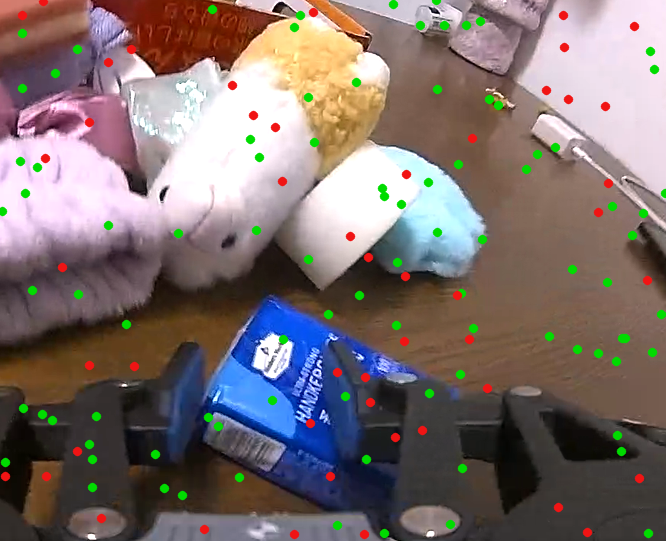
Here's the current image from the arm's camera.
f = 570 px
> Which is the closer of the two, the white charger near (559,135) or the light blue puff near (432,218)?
light blue puff
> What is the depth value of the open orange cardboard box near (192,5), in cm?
29.1
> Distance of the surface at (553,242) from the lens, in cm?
40.5
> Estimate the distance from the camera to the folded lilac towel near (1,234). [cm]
13.6
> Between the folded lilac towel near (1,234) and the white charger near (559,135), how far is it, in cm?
59.1
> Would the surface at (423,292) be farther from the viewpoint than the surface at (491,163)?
no
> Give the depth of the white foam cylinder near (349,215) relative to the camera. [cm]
21.4
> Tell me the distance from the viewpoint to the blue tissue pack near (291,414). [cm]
15.0
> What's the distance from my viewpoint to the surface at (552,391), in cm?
26.1
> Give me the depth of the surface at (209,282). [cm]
21.1
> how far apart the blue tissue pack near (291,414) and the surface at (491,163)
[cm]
38.7
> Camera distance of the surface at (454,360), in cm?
24.9
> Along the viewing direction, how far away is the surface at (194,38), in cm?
30.7
